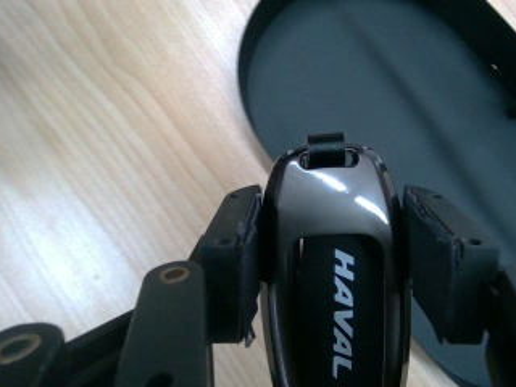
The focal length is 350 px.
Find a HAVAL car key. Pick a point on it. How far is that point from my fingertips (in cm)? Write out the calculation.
Where the fingertips would meet: at (330, 213), depth ≈ 11.2 cm
HAVAL car key: at (334, 294), depth ≈ 8.3 cm
Ahead = object depth - fingertip depth = 8.3 - 11.2 = -2.9 cm
Right of the fingertips ≈ -0.1 cm
Down from the fingertips ≈ 1.8 cm
Straight-line distance = √(ahead² + right² + down²) = √((-2.9)² + (-0.1)² + 1.8²) = 3.4 cm
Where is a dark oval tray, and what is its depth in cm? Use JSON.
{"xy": [362, 68], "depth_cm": 22.7}
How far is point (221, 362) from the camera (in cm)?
21.1
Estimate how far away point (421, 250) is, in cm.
8.2
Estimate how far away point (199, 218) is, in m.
0.219
